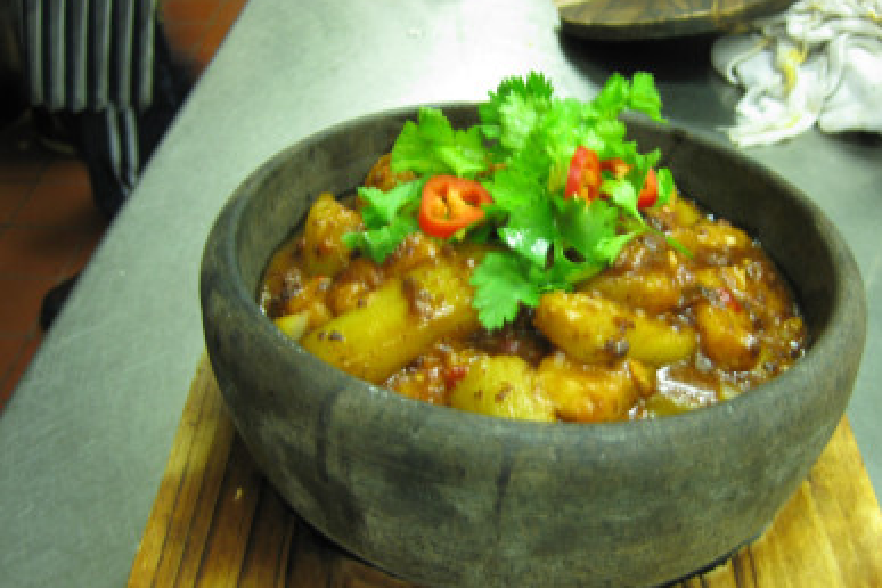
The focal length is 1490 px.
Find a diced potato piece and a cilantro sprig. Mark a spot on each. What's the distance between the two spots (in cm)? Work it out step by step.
Diced potato piece: pixel (397, 322), depth ≈ 41.2 cm
Cilantro sprig: pixel (527, 185), depth ≈ 41.5 cm
Difference in the image plane ≈ 5.2 cm
Depth difference = 41.5 - 41.2 = 0.3 cm
Total distance = sqrt(difference in the image plane^2 + depth difference^2) = sqrt(5.2^2 + 0.3^2) = 5.2 cm
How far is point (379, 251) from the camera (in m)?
0.42
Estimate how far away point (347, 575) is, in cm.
43.2
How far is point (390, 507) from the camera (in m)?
0.38
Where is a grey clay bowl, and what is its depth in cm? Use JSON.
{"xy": [525, 470], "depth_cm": 36.8}
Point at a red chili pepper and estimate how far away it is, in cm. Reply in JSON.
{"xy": [452, 206], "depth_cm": 42.0}
